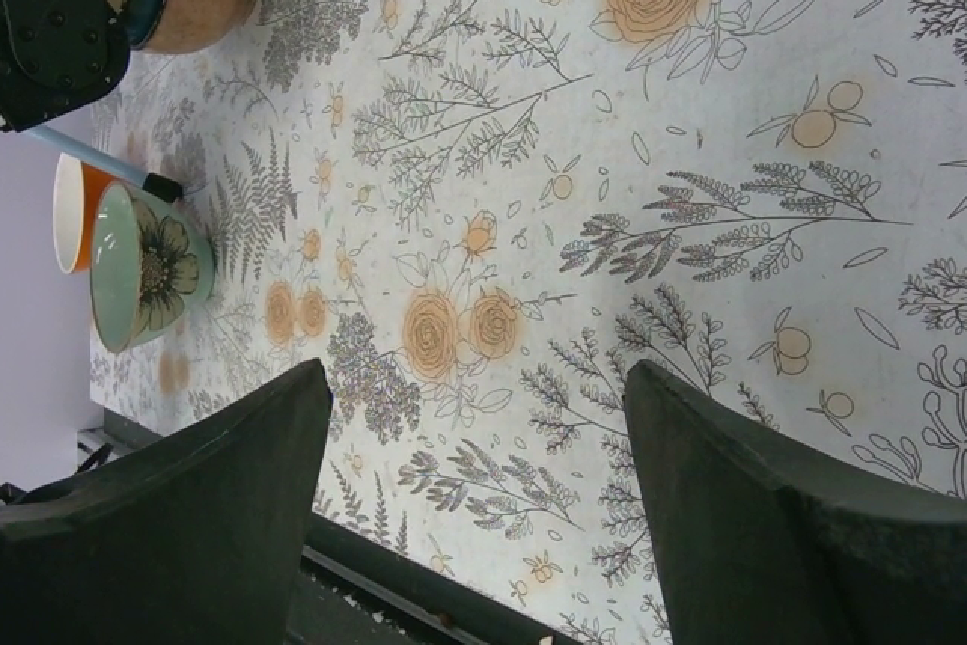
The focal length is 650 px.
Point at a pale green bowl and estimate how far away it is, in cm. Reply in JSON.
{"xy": [151, 253], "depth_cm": 41.9}
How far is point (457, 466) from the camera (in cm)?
28.6
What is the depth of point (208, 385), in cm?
48.7
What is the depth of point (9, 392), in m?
0.72
